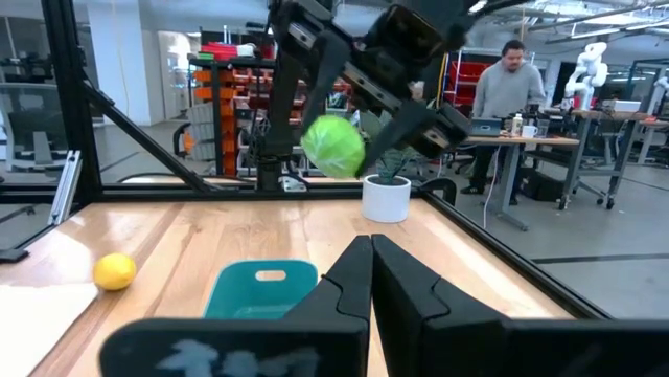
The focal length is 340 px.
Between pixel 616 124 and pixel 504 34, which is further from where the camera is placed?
pixel 504 34

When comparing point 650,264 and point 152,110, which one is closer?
point 650,264

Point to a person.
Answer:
[511,78]

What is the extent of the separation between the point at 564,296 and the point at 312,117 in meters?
0.39

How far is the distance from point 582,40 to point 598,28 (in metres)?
0.26

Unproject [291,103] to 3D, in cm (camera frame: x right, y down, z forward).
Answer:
(-8.6, -16.6, 65.0)

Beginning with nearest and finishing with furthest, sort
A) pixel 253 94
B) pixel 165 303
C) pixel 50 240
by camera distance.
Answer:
pixel 165 303 < pixel 50 240 < pixel 253 94

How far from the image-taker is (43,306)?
0.36 metres

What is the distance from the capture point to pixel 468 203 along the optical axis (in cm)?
331.1

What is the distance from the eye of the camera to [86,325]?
342 millimetres

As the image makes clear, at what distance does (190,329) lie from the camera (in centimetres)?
3.4

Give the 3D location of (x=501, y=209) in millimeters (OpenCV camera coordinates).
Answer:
(1484, 184, 3021)

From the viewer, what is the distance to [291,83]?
0.62 m

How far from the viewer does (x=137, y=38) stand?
405.2 cm

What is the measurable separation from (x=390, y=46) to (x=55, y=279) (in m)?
0.47

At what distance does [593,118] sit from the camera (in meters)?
3.12

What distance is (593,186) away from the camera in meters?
3.67

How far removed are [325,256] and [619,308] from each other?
2.09 meters
